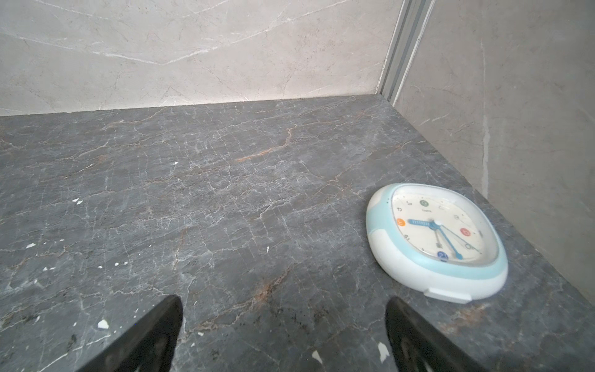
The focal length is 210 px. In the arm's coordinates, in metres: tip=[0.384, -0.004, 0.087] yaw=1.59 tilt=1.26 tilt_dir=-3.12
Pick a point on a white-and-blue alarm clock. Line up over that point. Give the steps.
White-and-blue alarm clock: pixel (434, 232)
Going straight down, the gripper lands at: (281, 345)
Gap right in the image ≈ 0.128 m
Gap up in the image ≈ 0.066 m
Image right, in the arm's axes = (cos(yaw), sin(yaw)) = (cos(1.59), sin(1.59)) = (-0.019, 1.000)
Image up, in the arm's axes = (-sin(yaw), cos(yaw)) = (-1.000, -0.019)
Move = gap right · image right + gap up · image up = 0.128 · (-0.019, 1.000) + 0.066 · (-1.000, -0.019) = (-0.068, 0.127) m
Goal = tip + move = (0.384, -0.004) + (-0.068, 0.127) = (0.316, 0.123) m
Distance to move = √((-0.068)² + 0.127²) = 0.144 m
Already lined up (within 0.02 m)? 0.144 ≥ 0.02, so no
